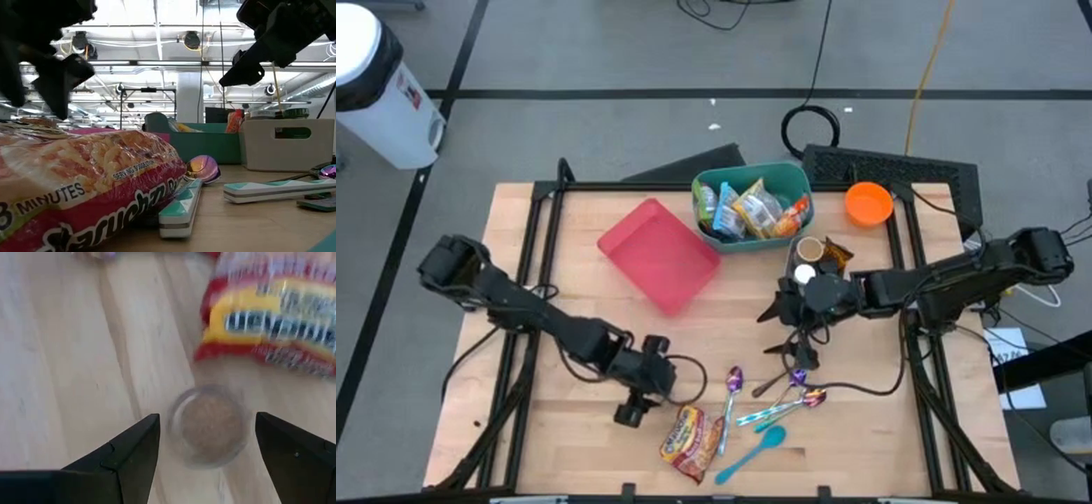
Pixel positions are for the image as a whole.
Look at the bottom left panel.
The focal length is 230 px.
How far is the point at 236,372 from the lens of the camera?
161mm

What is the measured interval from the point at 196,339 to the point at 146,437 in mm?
101

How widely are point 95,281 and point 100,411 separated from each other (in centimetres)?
9.5

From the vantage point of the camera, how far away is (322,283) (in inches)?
5.10

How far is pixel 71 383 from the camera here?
0.525ft

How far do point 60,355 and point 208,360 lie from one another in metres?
0.103

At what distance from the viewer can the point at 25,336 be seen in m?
0.165

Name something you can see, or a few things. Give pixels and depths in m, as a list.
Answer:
- small jar (209,422): 0.156 m

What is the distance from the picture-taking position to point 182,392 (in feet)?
0.521

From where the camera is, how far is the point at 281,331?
0.393 ft

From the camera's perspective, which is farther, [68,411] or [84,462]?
[68,411]

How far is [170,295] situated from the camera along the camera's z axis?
17.0 centimetres

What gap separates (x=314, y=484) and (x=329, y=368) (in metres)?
0.098

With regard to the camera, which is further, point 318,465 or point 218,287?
point 218,287

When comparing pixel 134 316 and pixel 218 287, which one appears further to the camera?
pixel 134 316

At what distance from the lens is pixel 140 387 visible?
0.523ft

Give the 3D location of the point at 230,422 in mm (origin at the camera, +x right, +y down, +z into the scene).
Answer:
(44, 32, 156)

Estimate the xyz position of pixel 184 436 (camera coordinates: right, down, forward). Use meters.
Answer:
(0.012, 0.040, 0.154)
